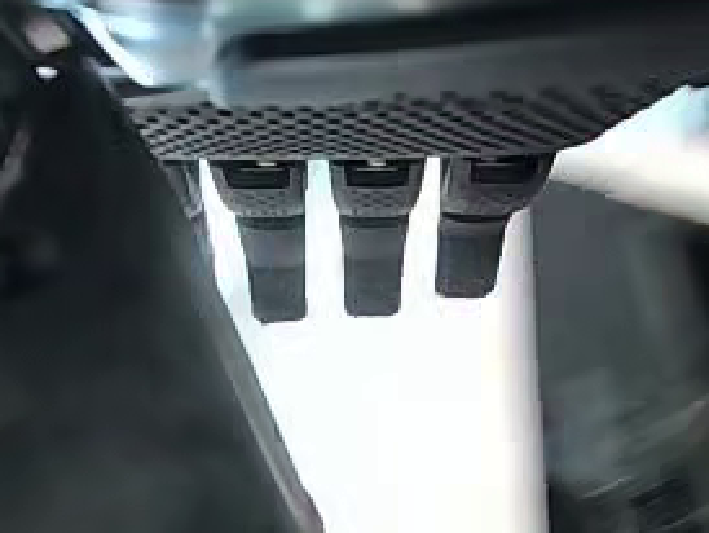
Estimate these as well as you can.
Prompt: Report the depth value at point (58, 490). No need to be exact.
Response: Roughly 0.05 m.

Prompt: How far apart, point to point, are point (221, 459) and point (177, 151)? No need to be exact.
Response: The distance is about 0.04 m.

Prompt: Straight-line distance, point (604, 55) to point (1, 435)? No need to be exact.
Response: That's roughly 0.05 m.

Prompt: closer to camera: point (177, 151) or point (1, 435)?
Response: It's point (1, 435).

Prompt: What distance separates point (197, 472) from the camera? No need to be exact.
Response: Its depth is about 0.06 m.

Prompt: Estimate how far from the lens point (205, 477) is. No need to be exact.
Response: 0.06 m, roughly.

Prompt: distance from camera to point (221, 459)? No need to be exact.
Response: Roughly 0.06 m.

